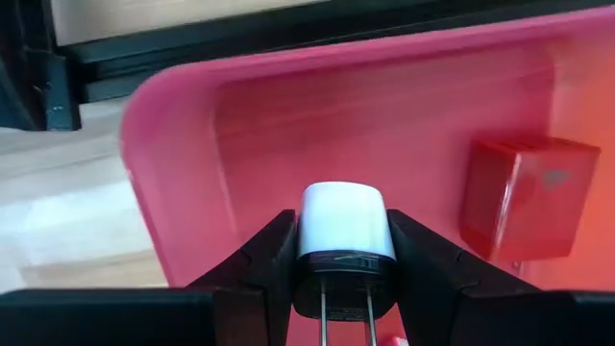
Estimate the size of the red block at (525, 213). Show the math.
True span ~ 6.1 cm
Opposite edges: (517, 261), (538, 137)
Span in pixels = sqrt((538 - 517)**2 + (261 - 137)**2) = 126 px
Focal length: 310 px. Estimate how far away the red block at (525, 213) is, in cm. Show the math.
Depth = focal length * true span / span in pixels = 310 * 6.1 / 126 = 15.0 cm
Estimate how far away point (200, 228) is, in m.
0.150
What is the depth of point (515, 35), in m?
0.135
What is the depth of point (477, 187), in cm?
15.5
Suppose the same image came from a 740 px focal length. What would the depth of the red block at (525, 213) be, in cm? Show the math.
Depth = focal length * true span / span in pixels = 740 * 6.1 / 126 = 35.8 cm
